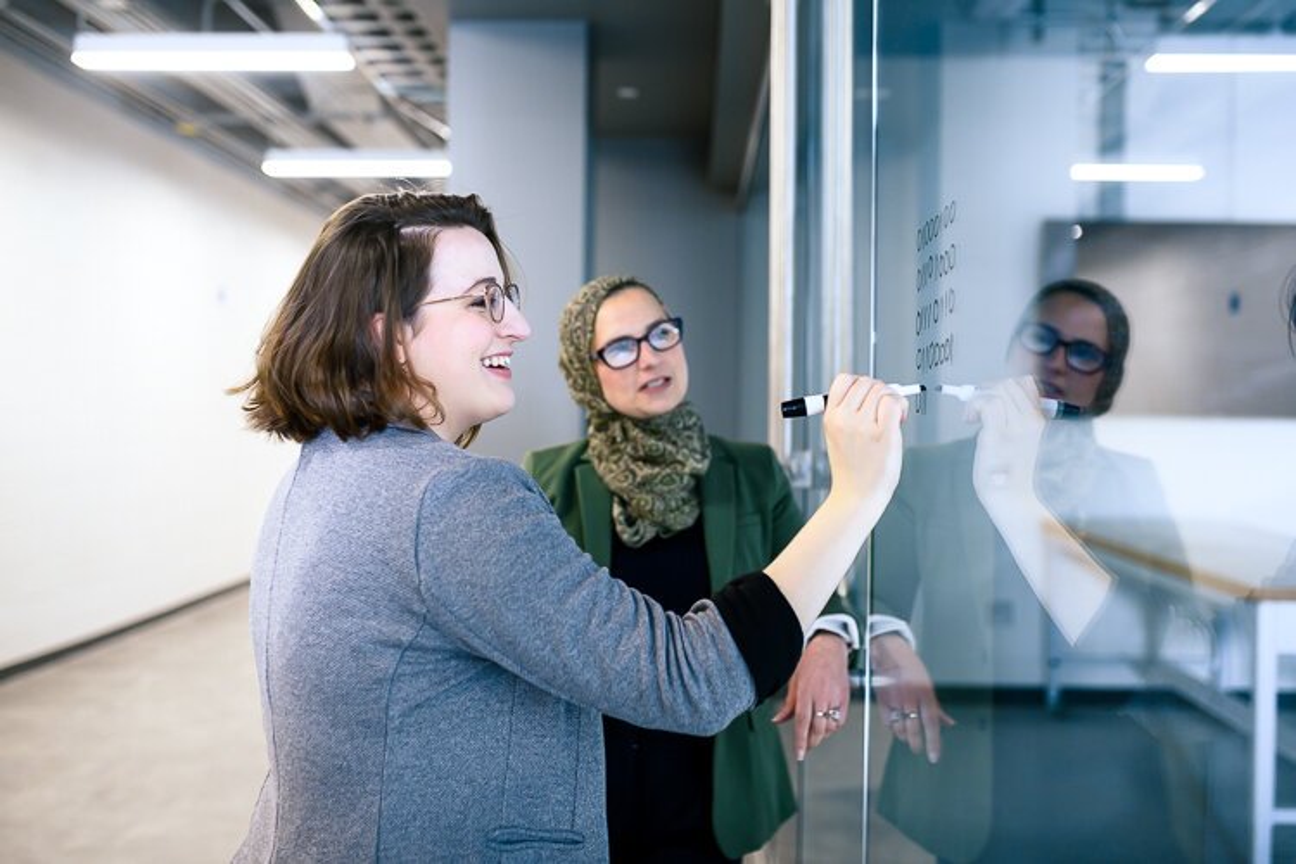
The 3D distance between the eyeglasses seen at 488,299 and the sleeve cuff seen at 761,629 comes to 44 centimetres.
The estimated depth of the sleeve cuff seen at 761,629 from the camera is 126 centimetres.
